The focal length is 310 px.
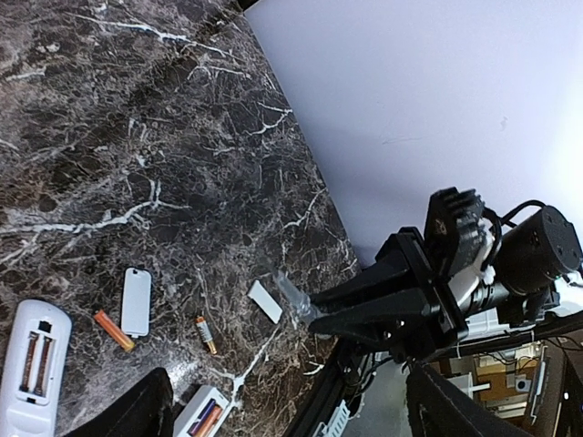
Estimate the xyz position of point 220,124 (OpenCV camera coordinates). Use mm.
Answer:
(-89, -135, 423)

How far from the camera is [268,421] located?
0.335 metres

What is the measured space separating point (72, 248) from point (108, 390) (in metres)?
0.124

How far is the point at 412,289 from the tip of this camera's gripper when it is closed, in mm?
134

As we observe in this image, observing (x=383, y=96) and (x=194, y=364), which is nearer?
(x=194, y=364)

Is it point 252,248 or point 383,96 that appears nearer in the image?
point 252,248

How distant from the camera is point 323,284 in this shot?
525mm

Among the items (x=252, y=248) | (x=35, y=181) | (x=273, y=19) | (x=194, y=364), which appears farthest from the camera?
(x=273, y=19)

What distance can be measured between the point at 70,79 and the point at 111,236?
169 mm

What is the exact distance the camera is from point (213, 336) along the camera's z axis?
315 mm

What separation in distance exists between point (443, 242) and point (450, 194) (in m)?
0.030

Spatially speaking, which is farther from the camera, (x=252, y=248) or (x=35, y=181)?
(x=252, y=248)

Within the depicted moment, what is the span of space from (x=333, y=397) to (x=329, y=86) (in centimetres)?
61.4

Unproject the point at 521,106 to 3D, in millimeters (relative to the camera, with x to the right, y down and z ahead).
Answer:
(465, -222, 460)

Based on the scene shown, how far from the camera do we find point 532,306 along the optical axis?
22.9 centimetres

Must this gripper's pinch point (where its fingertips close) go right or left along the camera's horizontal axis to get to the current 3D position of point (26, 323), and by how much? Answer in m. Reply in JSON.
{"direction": "left", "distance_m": 0.183}

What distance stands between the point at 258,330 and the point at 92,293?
21.0 centimetres

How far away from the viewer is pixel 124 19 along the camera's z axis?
31.5 cm

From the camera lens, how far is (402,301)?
0.633 feet

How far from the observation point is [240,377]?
0.326 meters

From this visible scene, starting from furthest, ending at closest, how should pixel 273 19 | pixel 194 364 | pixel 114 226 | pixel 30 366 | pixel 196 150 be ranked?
pixel 273 19, pixel 196 150, pixel 194 364, pixel 114 226, pixel 30 366

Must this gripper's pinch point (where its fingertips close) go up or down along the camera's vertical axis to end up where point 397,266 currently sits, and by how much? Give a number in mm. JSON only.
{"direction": "up", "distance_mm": 21}

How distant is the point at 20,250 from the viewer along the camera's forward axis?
183 millimetres

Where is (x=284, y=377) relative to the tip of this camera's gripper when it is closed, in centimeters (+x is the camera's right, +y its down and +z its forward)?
(-0.1, 15.6, 28.9)

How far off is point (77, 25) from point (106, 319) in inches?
12.65

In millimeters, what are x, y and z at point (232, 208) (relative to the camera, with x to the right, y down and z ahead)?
(-65, -14, 398)

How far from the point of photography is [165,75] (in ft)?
1.168
